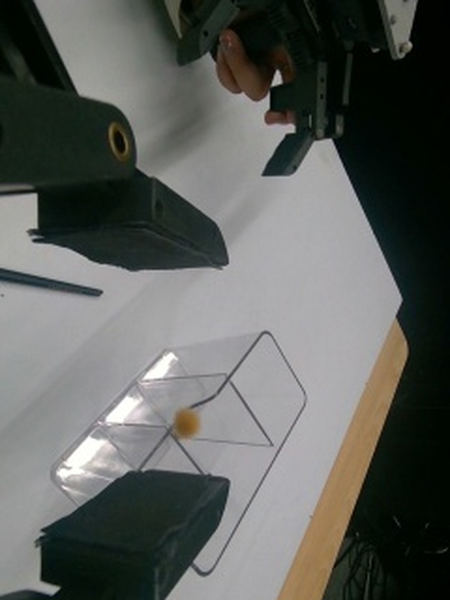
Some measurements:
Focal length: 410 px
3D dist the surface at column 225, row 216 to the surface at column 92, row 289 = 6.5 in
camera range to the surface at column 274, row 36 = 12.0 in
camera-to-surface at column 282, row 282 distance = 17.5 in
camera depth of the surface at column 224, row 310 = 14.8 in
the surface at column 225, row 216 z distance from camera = 15.7 in
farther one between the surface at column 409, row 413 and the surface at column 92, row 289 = the surface at column 409, row 413
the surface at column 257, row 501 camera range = 14.1 in
